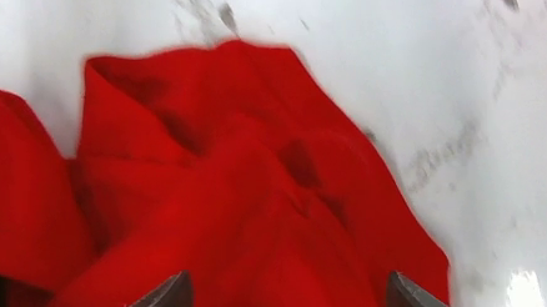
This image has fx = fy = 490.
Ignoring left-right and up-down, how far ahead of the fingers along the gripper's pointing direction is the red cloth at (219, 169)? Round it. around 7 cm
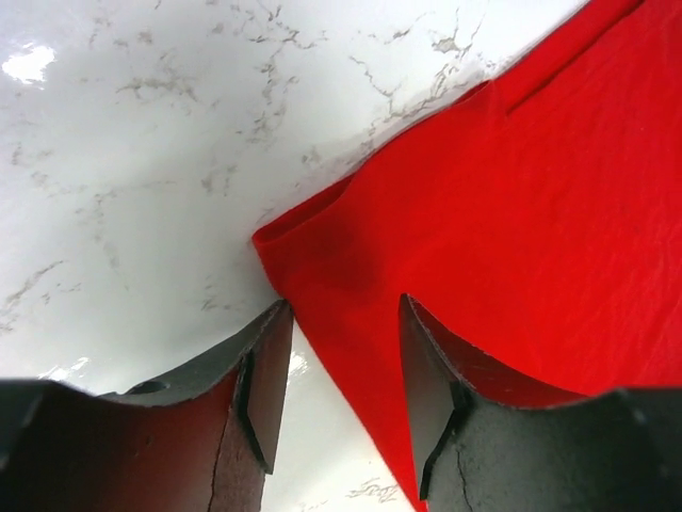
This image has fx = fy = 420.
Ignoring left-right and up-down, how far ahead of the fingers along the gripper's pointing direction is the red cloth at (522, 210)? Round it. around 7 cm
